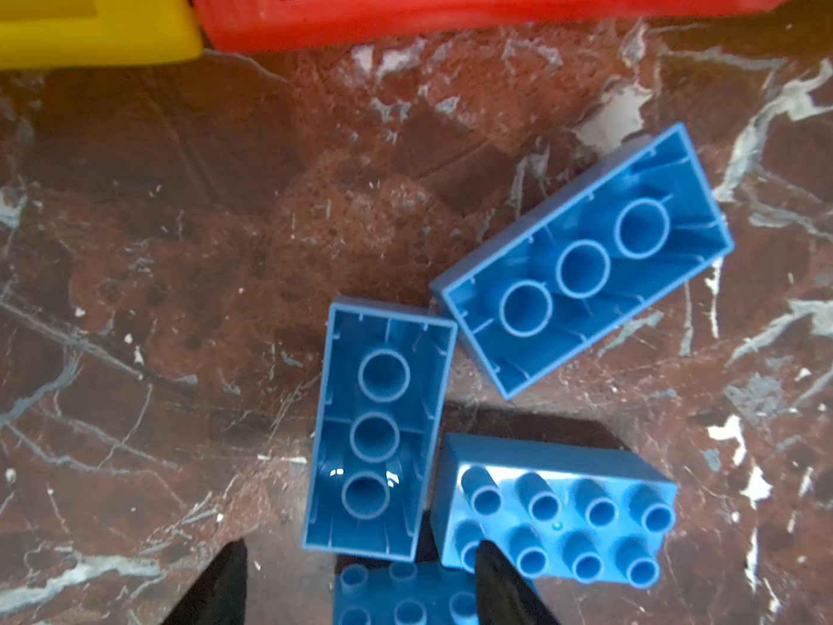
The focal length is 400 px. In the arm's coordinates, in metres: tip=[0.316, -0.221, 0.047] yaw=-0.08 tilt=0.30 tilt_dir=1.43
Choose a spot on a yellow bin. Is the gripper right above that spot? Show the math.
Yellow bin: at (68, 29)
Where the gripper would land: (355, 527)
Gap right in the picture ~ -0.056 m
Gap up in the picture ~ 0.108 m
Picture right, in the arm's axes = (cos(yaw), sin(yaw)) = (cos(-0.08), sin(-0.08)) = (0.997, -0.080)
Picture up, in the arm's axes = (-sin(yaw), cos(yaw)) = (0.080, 0.997)
Move = gap right * picture right + gap up * picture up = -0.056 * (0.997, -0.080) + 0.108 * (0.080, 0.997) = (-0.047, 0.112) m
New position = tip + move = (0.316, -0.221) + (-0.047, 0.112) = (0.269, -0.109) m
Length of the move = sqrt((-0.047)**2 + 0.112**2) = 0.121 m
Lined up (within 0.02 m)? 0.121 >= 0.02, so no
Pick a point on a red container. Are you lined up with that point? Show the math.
Red container: at (253, 19)
Where the gripper would land: (355, 527)
Gap right in the picture ~ -0.020 m
Gap up in the picture ~ 0.110 m
Picture right, in the arm's axes = (cos(yaw), sin(yaw)) = (cos(-0.08), sin(-0.08)) = (0.997, -0.080)
Picture up, in the arm's axes = (-sin(yaw), cos(yaw)) = (0.080, 0.997)
Move = gap right * picture right + gap up * picture up = -0.020 * (0.997, -0.080) + 0.110 * (0.080, 0.997) = (-0.011, 0.111) m
New position = tip + move = (0.316, -0.221) + (-0.011, 0.111) = (0.305, -0.110) m
Length of the move = sqrt((-0.011)**2 + 0.111**2) = 0.112 m
Lined up (within 0.02 m)? 0.112 >= 0.02, so no
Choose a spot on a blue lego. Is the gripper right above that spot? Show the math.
Blue lego: at (616, 241)
Where the gripper would land: (355, 527)
Gap right in the picture ~ 0.062 m
Gap up in the picture ~ 0.072 m
Picture right, in the arm's axes = (cos(yaw), sin(yaw)) = (cos(-0.08), sin(-0.08)) = (0.997, -0.080)
Picture up, in the arm's axes = (-sin(yaw), cos(yaw)) = (0.080, 0.997)
Move = gap right * picture right + gap up * picture up = 0.062 * (0.997, -0.080) + 0.072 * (0.080, 0.997) = (0.068, 0.067) m
New position = tip + move = (0.316, -0.221) + (0.068, 0.067) = (0.384, -0.154) m
Length of the move = sqrt(0.068**2 + 0.067**2) = 0.095 m
Lined up (within 0.02 m)? 0.095 >= 0.02, so no
